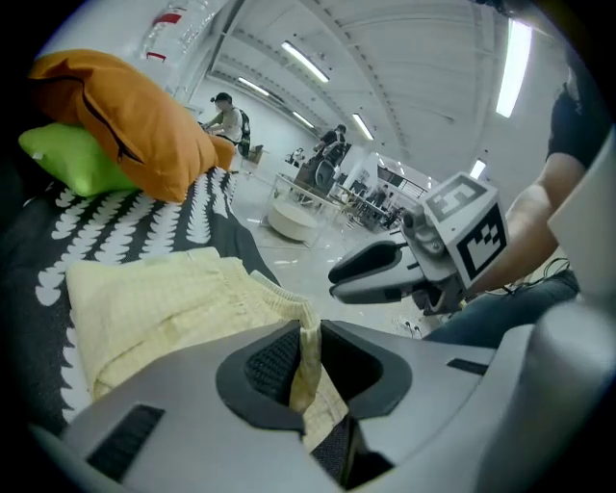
In terms of depth, which comes first from the camera: the spot at (193, 131) or the spot at (265, 155)? the spot at (193, 131)
is the camera less than 200 cm away from the spot at (279, 245) yes
The spot at (241, 258) or the spot at (387, 170): which one is nearer the camera? the spot at (241, 258)
